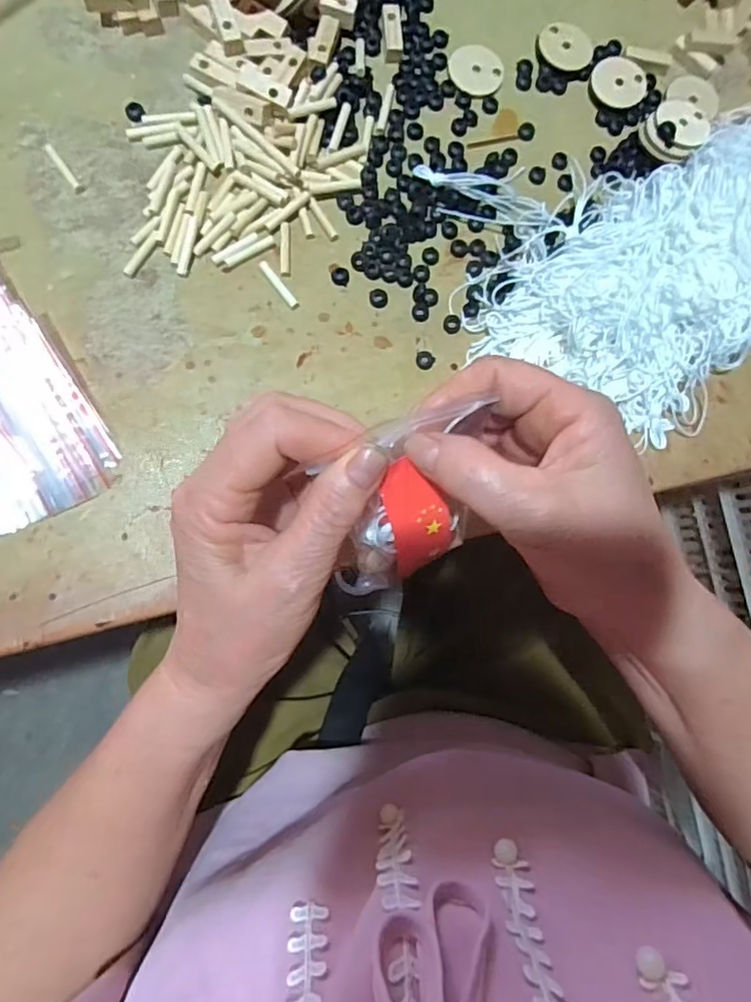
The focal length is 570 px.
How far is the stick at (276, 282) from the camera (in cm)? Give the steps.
Edge pixels: (261, 261), (295, 309)
Actual span ≈ 3.3 cm
Apparent span = √((295 − 261)² + (309 − 261)²) = 59 px
Distance from the camera = focal length × actual span / apparent span = 570 × 3.3 / 59 = 31.9 cm
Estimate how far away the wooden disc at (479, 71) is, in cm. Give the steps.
Edge pixels: (447, 71), (503, 71)
Actual span ≈ 3.5 cm
Apparent span = 503 − 447 = 56 px
Distance from the camera = focal length × actual span / apparent span = 570 × 3.5 / 56 = 35.6 cm
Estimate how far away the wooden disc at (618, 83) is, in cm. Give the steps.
Edge pixels: (589, 83), (647, 83)
Actual span ≈ 3.6 cm
Apparent span = 647 − 589 = 58 px
Distance from the camera = focal length × actual span / apparent span = 570 × 3.6 / 58 = 35.4 cm
